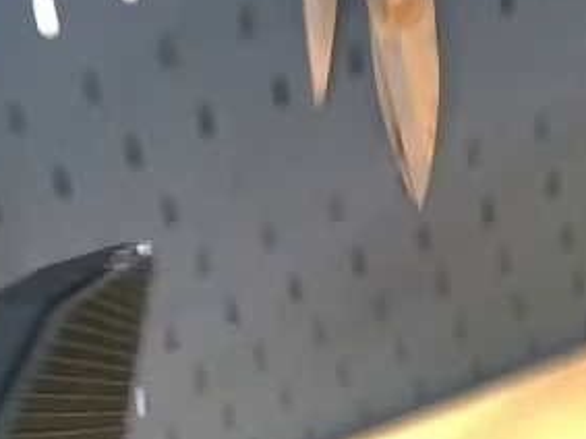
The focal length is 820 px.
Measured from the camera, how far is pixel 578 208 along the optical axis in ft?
0.905

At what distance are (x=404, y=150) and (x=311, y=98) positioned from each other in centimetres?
3.4

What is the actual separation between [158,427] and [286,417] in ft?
0.161

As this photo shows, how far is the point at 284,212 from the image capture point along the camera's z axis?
267 millimetres

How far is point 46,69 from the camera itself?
0.757 ft

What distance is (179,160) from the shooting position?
0.825ft

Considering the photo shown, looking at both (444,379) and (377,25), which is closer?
(377,25)

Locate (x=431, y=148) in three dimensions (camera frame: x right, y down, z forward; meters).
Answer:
(0.043, -0.022, 0.251)

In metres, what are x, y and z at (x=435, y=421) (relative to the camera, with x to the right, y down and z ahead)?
(0.057, 0.081, 0.326)

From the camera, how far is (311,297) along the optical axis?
0.290 meters

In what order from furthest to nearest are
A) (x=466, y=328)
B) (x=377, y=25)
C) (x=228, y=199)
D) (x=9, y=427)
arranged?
(x=466, y=328), (x=228, y=199), (x=377, y=25), (x=9, y=427)

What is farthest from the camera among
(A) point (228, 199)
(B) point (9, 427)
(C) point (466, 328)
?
(C) point (466, 328)

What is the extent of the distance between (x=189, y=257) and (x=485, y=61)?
115mm

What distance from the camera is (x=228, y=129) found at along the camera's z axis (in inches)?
9.68

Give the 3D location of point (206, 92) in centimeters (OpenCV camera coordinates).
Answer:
(-2.5, -3.7, 23.8)

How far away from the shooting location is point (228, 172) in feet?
0.839

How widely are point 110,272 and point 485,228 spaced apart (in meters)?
0.204

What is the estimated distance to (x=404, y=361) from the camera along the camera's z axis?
1.025 ft

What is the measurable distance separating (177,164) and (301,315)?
7.7 centimetres

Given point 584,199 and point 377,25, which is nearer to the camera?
point 377,25

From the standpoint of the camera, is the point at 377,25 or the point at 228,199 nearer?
the point at 377,25

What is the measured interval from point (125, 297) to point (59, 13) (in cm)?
14.7

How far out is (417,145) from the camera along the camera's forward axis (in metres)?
0.250
